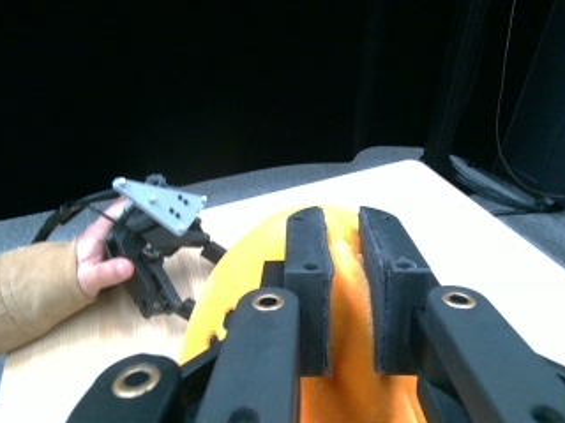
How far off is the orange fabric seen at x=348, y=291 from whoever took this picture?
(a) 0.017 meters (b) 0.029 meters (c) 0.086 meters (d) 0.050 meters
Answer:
(c) 0.086 meters
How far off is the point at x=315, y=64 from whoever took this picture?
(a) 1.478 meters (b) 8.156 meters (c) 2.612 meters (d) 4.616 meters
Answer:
(a) 1.478 meters
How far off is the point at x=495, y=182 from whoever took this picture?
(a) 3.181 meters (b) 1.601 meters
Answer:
(b) 1.601 meters
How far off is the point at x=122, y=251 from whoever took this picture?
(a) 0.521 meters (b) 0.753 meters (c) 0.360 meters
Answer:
(c) 0.360 meters
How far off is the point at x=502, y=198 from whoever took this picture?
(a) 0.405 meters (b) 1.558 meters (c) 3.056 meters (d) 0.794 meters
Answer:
(b) 1.558 meters
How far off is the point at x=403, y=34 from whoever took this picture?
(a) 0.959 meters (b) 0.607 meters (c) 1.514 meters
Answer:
(c) 1.514 meters
